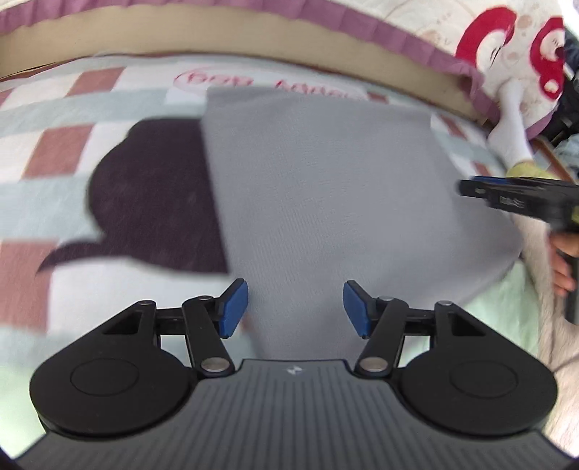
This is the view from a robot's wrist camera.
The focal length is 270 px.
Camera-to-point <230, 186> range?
Approximately 0.202 m.
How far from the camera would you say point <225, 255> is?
Approximately 0.180 m.
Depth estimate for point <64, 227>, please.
Approximately 0.147 m.
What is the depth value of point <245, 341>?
Approximately 0.149 m.
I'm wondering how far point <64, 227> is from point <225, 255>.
Approximately 0.128 m.
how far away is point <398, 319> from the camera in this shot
Approximately 0.084 m.
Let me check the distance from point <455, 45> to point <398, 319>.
Approximately 0.483 m.
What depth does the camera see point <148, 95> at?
Approximately 0.248 m.
